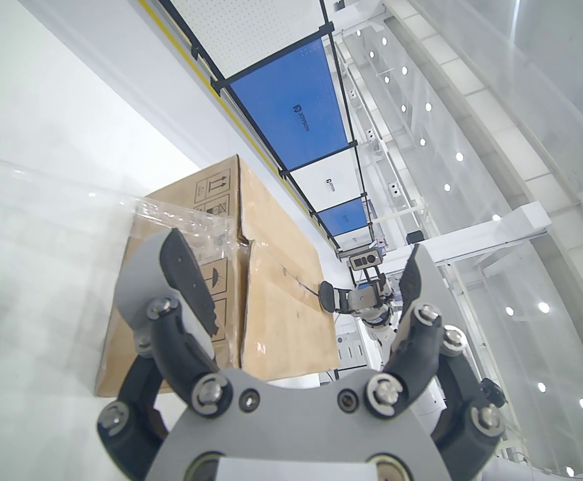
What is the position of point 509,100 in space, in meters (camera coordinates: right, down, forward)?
(7.075, -4.572, 6.760)

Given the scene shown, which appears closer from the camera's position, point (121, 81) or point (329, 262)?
point (121, 81)

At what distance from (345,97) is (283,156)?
1.06m

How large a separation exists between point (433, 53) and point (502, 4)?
2.58 metres

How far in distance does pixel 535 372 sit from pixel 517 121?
339.99 inches

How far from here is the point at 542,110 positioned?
592.3 cm

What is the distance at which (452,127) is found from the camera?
822.5cm

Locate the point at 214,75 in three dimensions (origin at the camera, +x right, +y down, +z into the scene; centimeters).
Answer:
(-70.6, -151.1, 208.3)

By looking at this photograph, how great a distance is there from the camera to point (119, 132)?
1.070ft

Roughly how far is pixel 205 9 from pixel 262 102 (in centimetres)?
90.1

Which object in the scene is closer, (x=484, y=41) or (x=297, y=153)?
(x=297, y=153)

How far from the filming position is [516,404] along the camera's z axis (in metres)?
7.27

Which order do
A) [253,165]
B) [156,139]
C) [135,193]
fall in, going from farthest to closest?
[253,165] → [156,139] → [135,193]

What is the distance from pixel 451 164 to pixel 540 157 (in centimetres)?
276.3

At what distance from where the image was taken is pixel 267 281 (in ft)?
0.86

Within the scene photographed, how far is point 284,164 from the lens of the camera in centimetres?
333.9

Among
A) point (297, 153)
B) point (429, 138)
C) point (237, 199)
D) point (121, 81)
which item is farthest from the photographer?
point (429, 138)

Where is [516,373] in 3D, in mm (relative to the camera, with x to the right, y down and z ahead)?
(8049, 4815, 7568)

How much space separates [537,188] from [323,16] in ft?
27.44

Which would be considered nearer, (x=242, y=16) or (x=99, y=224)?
(x=99, y=224)

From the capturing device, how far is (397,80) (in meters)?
9.32

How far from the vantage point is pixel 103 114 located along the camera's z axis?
12.16 inches

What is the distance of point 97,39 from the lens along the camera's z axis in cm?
103.7
